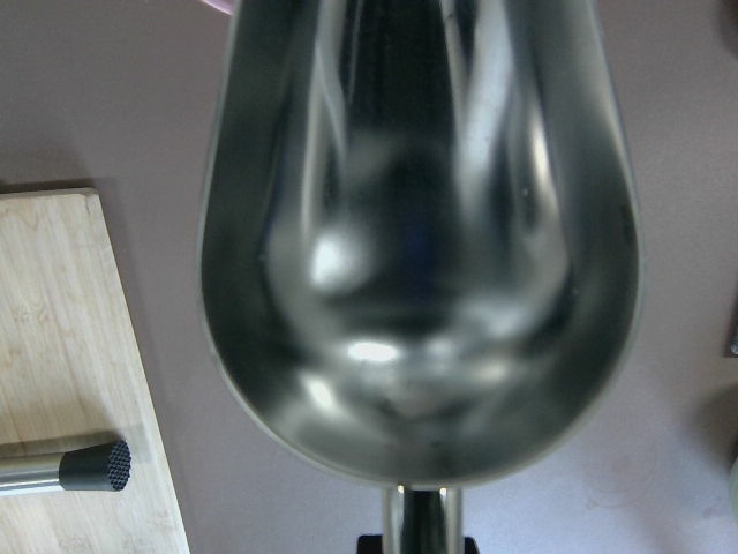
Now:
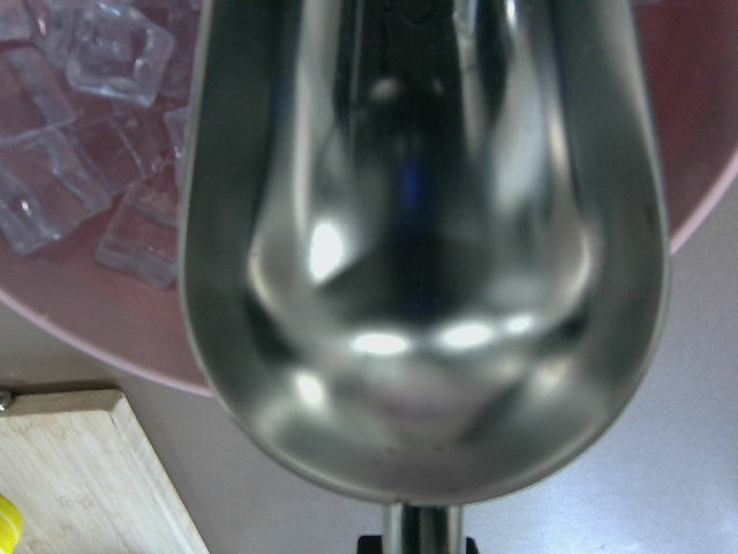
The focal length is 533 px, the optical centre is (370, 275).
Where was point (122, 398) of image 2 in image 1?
[96, 194]
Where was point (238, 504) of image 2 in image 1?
[189, 340]
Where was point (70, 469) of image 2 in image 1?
[35, 269]
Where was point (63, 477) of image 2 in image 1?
[26, 279]
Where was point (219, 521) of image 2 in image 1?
[168, 362]
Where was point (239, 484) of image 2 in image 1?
[193, 312]
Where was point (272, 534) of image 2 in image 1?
[219, 381]
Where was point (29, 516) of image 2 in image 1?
out of view
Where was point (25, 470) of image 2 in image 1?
out of view
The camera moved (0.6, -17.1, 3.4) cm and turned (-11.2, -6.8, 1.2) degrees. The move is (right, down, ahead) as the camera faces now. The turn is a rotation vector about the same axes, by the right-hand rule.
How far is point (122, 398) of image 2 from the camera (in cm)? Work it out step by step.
Same point in image 1: (96, 194)
Lens distortion: small
Corrected for the turn = (96, 194) rotated by (11.2, 6.8, -1.2) degrees = (158, 95)
Shift in y = 95 - 398 = -303 px
Pixels from centre = 95 - 275 = -180 px
Depth = (focal length * move down - pixels from centre * move ahead) / shift = (533 * (-17.1) - (-180) * 3.4) / (-303) = (-9114.3 - (-612)) / (-303) = -8502.3 / (-303) = 28.1 cm
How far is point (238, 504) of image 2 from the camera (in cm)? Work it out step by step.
Same point in image 1: (189, 340)
Lens distortion: small
Corrected for the turn = (189, 340) rotated by (11.2, 6.8, -1.2) degrees = (258, 238)
Shift in y = 238 - 504 = -266 px
Pixels from centre = 238 - 275 = -37 px
Depth = (focal length * move down - pixels from centre * move ahead) / shift = (533 * (-17.1) - (-37) * 3.4) / (-266) = (-9114.3 - (-125.8)) / (-266) = -8988.5 / (-266) = 33.8 cm
